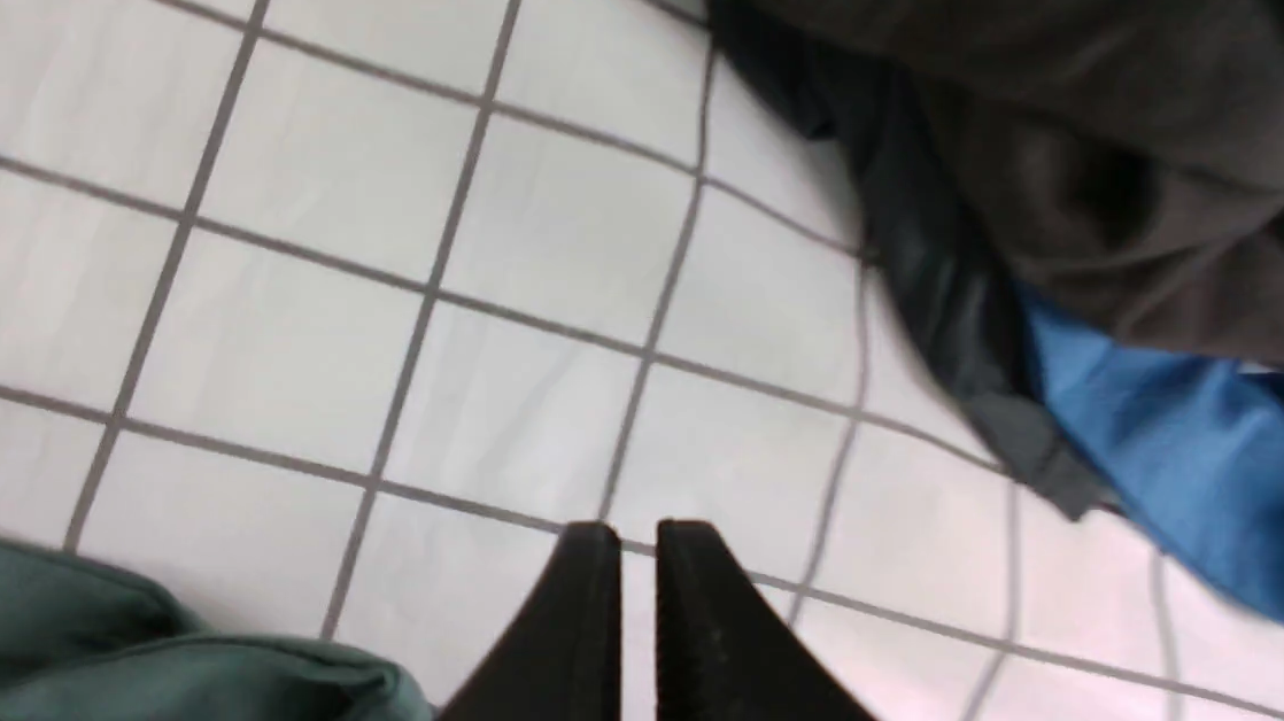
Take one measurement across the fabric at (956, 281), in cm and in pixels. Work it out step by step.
True size ≈ 12.7 cm
Edges: (791, 27), (1098, 498)
Apparent size = √((1098 − 791)² + (498 − 27)²) = 562 px
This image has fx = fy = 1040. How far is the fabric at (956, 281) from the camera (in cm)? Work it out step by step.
Distance = focal length × true size / apparent size = 1040 × 12.7 / 562 = 23.5 cm
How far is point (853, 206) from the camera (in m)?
0.23
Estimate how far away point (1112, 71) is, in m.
0.20
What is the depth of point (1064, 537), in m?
0.24
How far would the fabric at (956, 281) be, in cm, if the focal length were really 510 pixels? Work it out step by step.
Distance = focal length × true size / apparent size = 510 × 12.7 / 562 = 11.5 cm
